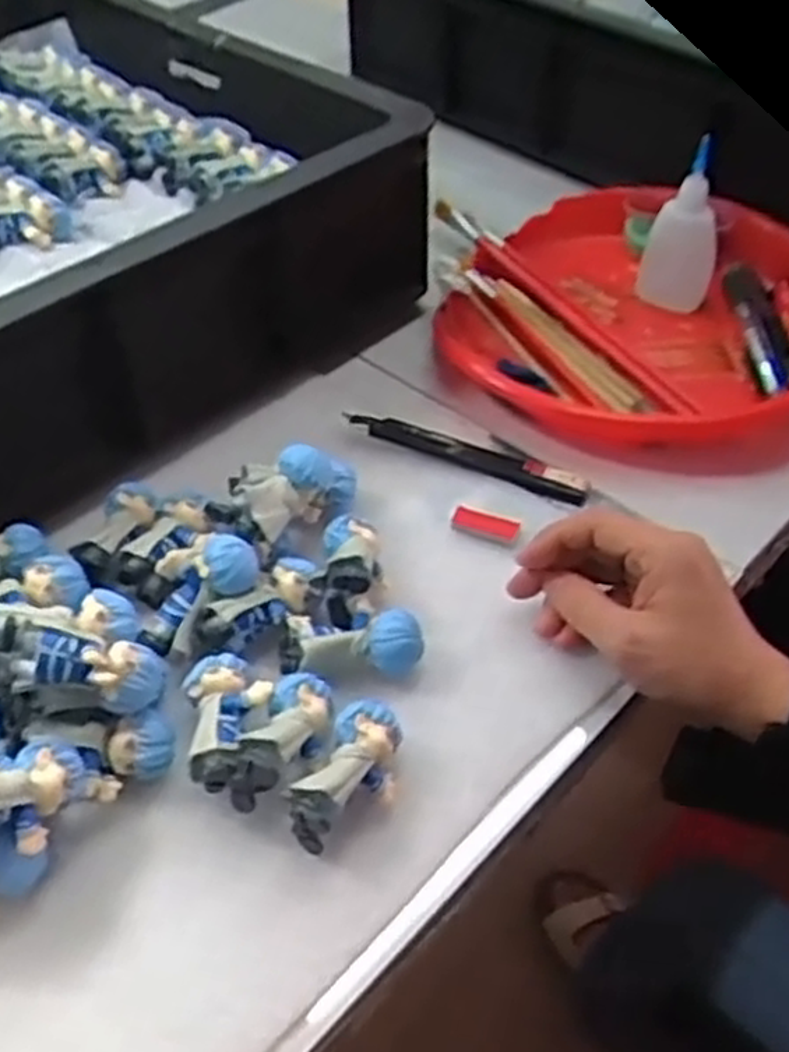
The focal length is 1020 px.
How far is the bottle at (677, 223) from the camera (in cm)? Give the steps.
Opposite edges: (709, 133), (656, 307)
Actual span ≈ 11.2 cm
Span in the image = √((709 − 656)² + (307 − 133)²) = 182 px
Distance from the camera = focal length × actual span / span in the image = 1020 × 11.2 / 182 = 62.8 cm
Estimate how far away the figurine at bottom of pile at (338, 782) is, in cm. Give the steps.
Opposite edges: (394, 714), (301, 846)
Actual span ≈ 6.4 cm
Span in the image = √((394 − 301)² + (846 − 714)²) = 161 px
Distance from the camera = focal length × actual span / span in the image = 1020 × 6.4 / 161 = 40.5 cm
